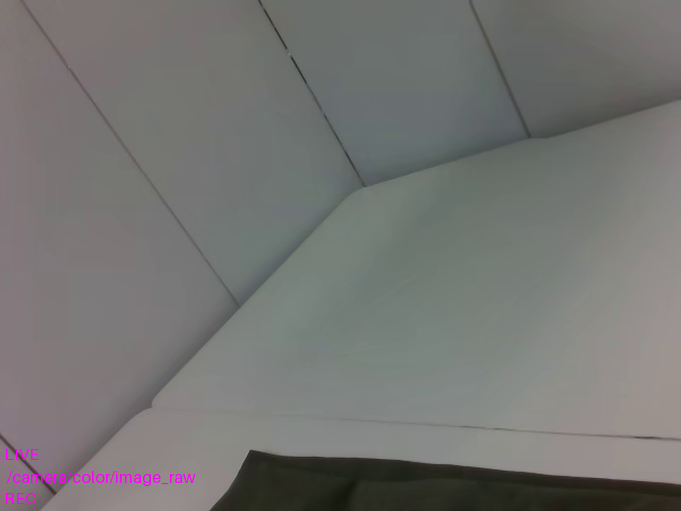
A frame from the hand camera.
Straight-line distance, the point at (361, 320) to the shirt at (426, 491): 0.315 meters.
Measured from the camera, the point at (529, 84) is 0.910 meters away.
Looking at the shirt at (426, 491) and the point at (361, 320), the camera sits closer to the shirt at (426, 491).
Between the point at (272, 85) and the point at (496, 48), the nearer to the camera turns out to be the point at (496, 48).
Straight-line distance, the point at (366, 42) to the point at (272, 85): 0.192 meters.
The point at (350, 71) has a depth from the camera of 1.082 meters.
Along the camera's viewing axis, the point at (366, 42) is 1.022 meters out.
